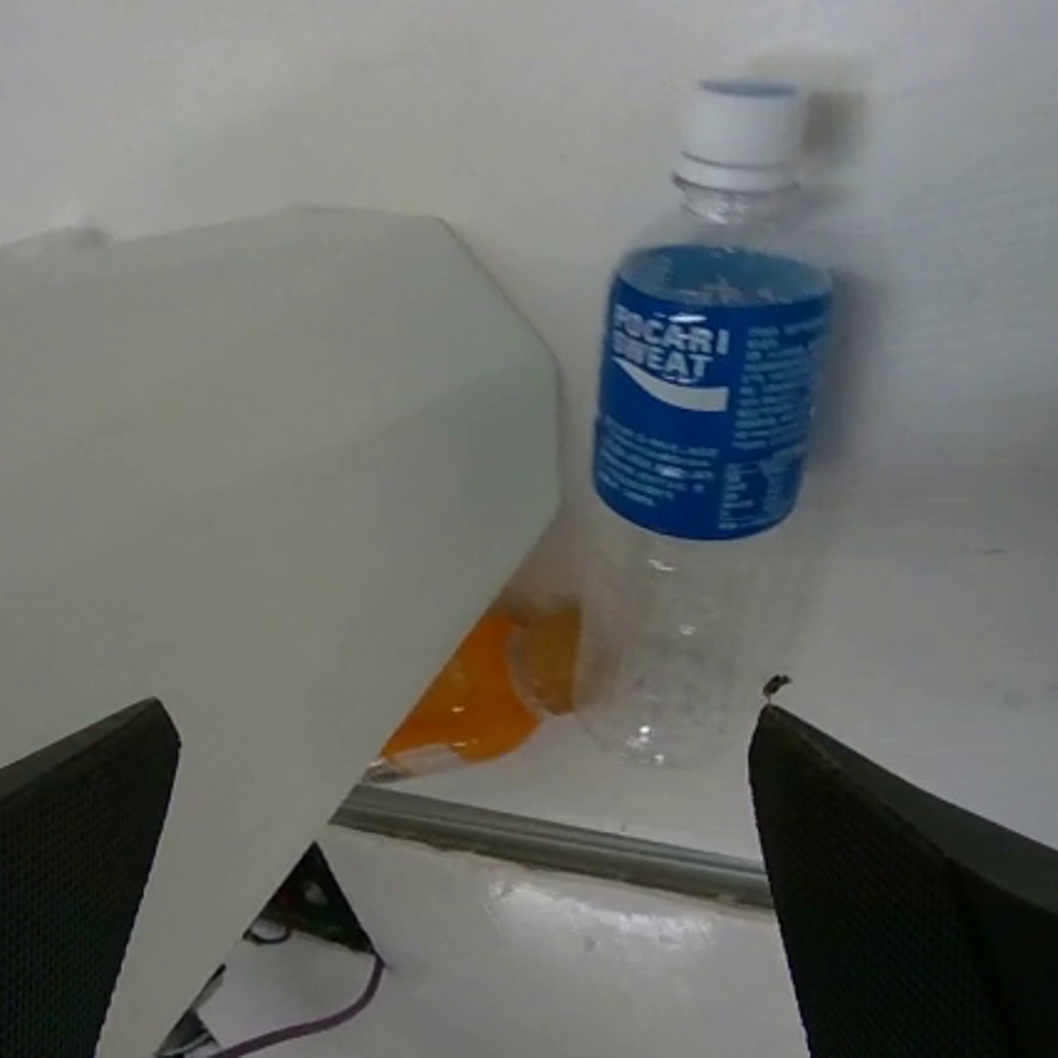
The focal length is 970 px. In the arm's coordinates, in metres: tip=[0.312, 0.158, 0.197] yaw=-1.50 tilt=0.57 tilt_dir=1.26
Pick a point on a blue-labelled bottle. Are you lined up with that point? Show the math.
Blue-labelled bottle: at (717, 315)
Going straight down, the gripper lands at: (764, 375)
Offset right in the image ≈ -0.013 m
Offset up in the image ≈ 0.014 m
Image right, in the arm's axes = (cos(yaw), sin(yaw)) = (cos(-1.50), sin(-1.50)) = (0.071, -0.997)
Image up, in the arm's axes = (-sin(yaw), cos(yaw)) = (0.997, 0.071)
Move = offset right × image right + offset up × image up = -0.013 × (0.071, -0.997) + 0.014 × (0.997, 0.071) = (0.013, 0.014) m
New position = tip + move = (0.312, 0.158) + (0.013, 0.014) = (0.325, 0.172) m
Length of the move = √(0.013² + 0.014²) = 0.019 m
Lined up (within 0.02 m)? 0.019 < 0.02, so yes
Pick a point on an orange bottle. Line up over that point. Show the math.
Orange bottle: at (504, 680)
Going straight down, the gripper lands at: (764, 375)
Offset right in the image ≈ -0.081 m
Offset up in the image ≈ -0.155 m
Image right, in the arm's axes = (cos(yaw), sin(yaw)) = (cos(-1.50), sin(-1.50)) = (0.071, -0.997)
Image up, in the arm's axes = (-sin(yaw), cos(yaw)) = (0.997, 0.071)
Move = offset right × image right + offset up × image up = -0.081 × (0.071, -0.997) + (-0.155) × (0.997, 0.071) = (-0.160, 0.070) m
New position = tip + move = (0.312, 0.158) + (-0.160, 0.070) = (0.152, 0.228) m
Length of the move = √((-0.160)² + 0.070²) = 0.175 m
Already lined up (within 0.02 m)? 0.175 ≥ 0.02, so no
